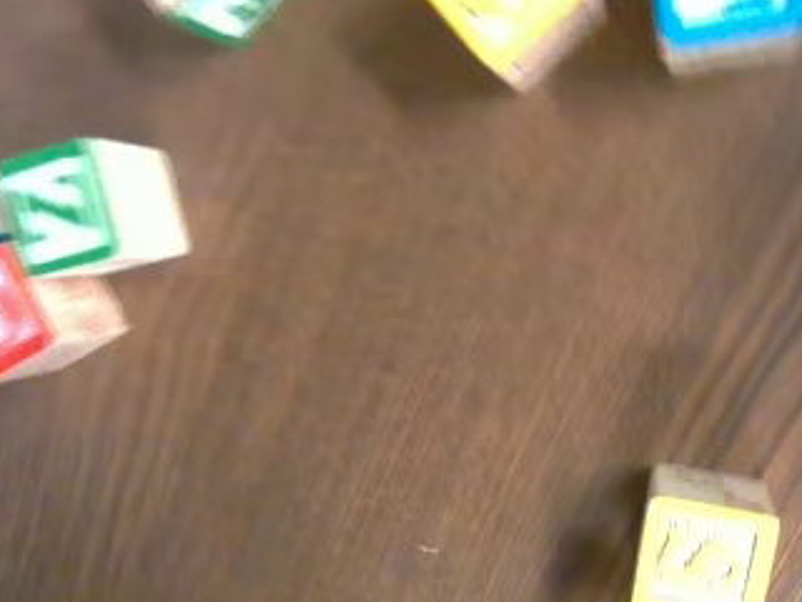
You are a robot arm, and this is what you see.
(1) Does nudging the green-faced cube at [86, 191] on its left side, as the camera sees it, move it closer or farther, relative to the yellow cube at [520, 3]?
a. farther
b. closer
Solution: b
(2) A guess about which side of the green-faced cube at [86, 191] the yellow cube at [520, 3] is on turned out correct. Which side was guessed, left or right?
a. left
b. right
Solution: b
